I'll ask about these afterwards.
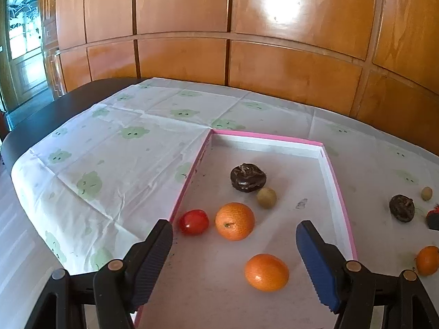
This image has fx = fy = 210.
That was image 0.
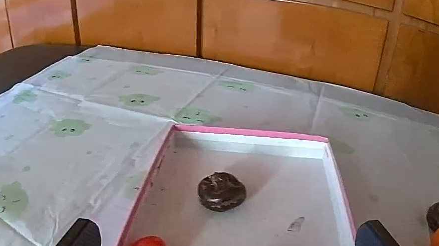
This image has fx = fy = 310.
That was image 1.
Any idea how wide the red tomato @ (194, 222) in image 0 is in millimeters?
33
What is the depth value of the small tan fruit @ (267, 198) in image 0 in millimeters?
243
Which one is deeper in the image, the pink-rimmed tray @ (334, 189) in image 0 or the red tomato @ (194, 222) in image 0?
pink-rimmed tray
